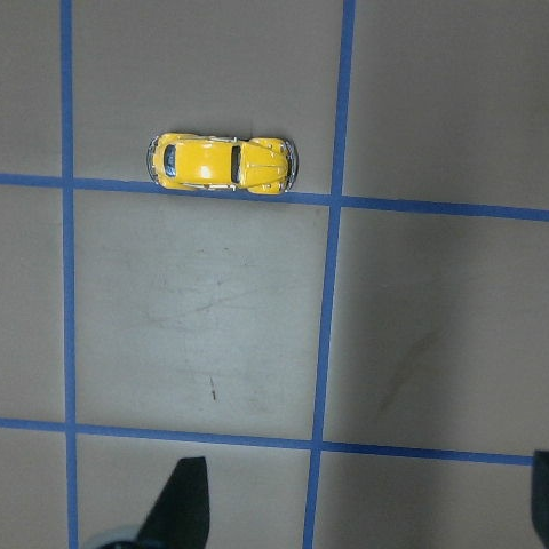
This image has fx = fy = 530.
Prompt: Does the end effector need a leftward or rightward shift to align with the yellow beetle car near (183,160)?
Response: Left

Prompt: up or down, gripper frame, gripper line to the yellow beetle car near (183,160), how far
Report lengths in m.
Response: Up 0.120 metres

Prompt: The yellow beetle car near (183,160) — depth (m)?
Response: About 0.431 metres

